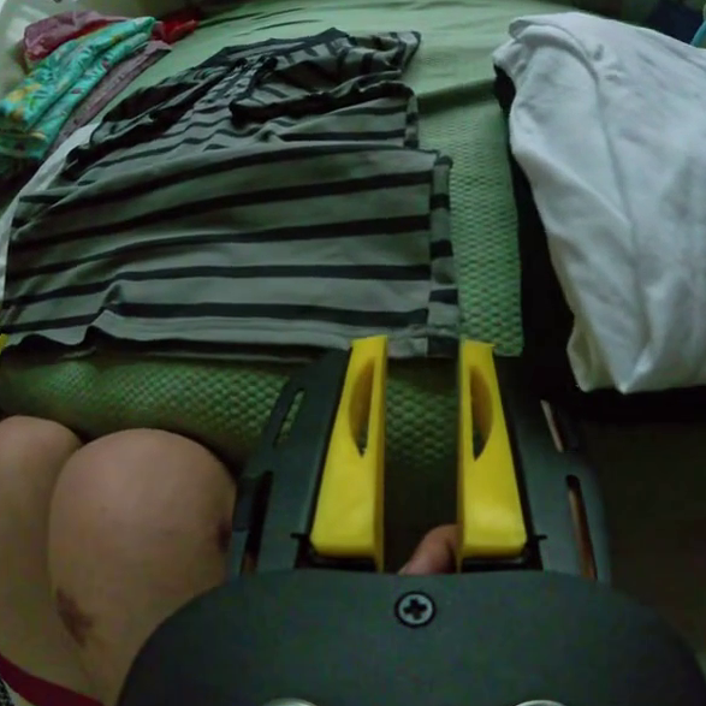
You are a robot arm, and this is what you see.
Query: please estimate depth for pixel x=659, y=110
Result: 91 millimetres
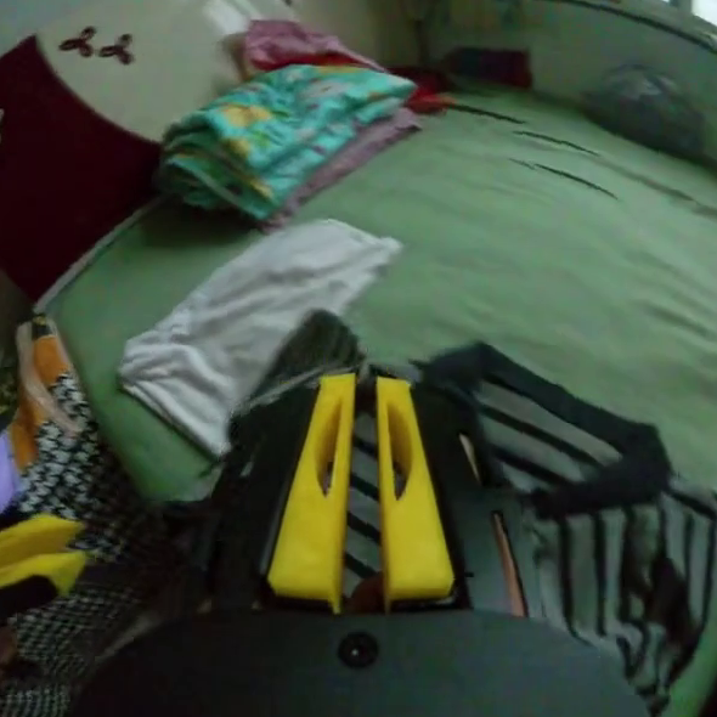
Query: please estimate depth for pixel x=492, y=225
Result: 540 millimetres
